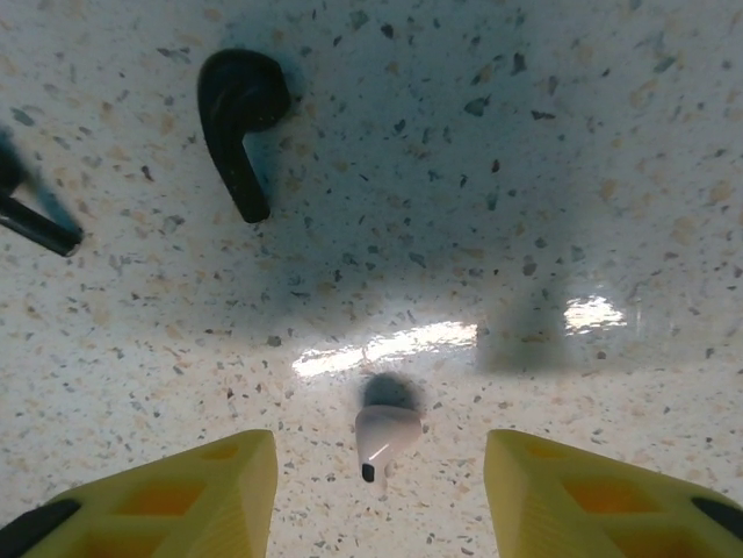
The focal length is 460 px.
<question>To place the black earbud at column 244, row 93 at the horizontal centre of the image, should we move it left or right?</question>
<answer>Right</answer>
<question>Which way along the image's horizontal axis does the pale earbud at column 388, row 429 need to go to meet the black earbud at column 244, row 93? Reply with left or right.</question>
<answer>Left</answer>
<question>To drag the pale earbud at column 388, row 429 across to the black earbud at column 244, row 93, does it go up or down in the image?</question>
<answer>Up</answer>
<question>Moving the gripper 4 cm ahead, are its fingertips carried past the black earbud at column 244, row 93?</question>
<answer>Yes</answer>
